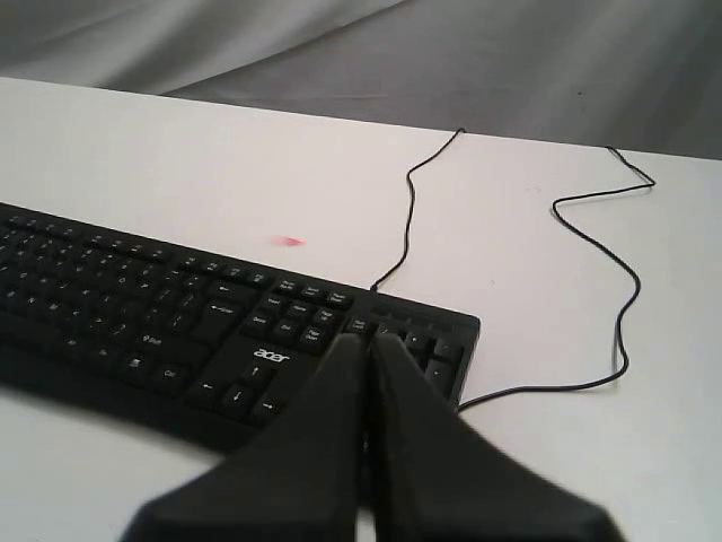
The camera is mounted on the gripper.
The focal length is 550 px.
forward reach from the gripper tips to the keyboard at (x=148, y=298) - 24.1 cm
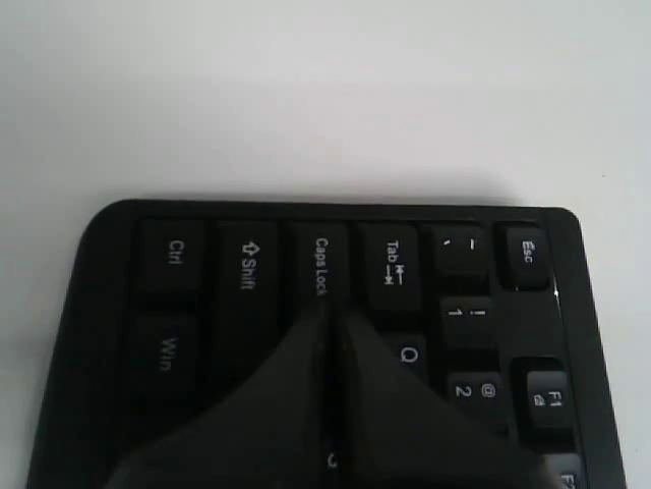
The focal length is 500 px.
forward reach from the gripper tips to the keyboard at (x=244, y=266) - 1.6 cm
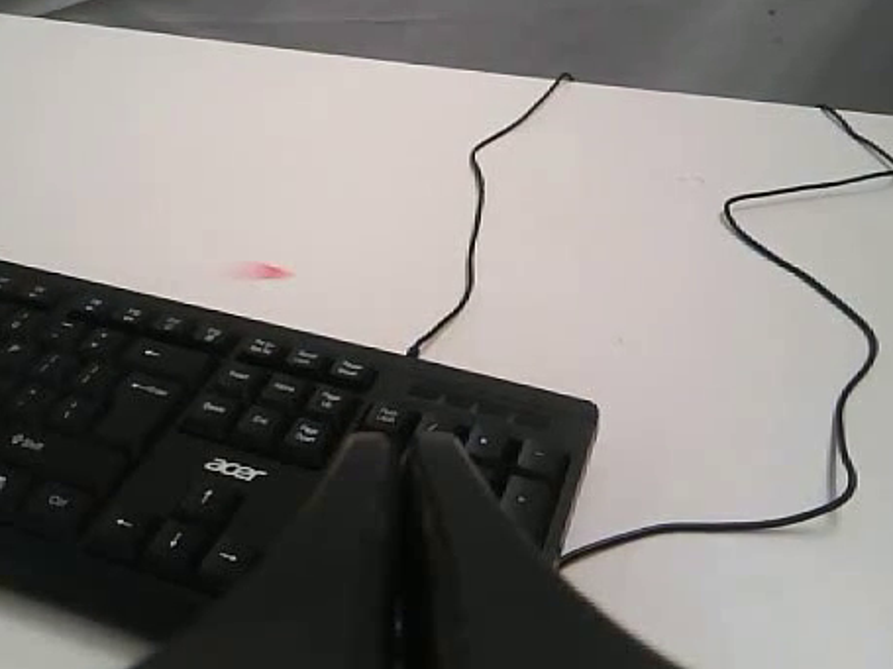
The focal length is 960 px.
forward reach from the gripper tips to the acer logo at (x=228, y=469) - 19.2 cm
